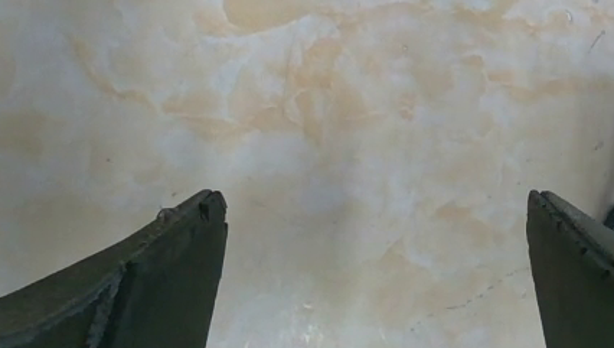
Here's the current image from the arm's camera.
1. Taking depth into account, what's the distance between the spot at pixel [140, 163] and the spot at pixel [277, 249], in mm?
59 millimetres.
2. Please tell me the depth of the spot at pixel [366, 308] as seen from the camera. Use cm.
25.3 centimetres.
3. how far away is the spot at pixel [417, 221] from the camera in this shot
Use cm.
26.3 centimetres.
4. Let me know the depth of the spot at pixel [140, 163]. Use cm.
22.3 centimetres.
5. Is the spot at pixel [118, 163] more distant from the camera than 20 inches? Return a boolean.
False
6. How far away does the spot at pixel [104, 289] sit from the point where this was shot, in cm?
9.3 centimetres.
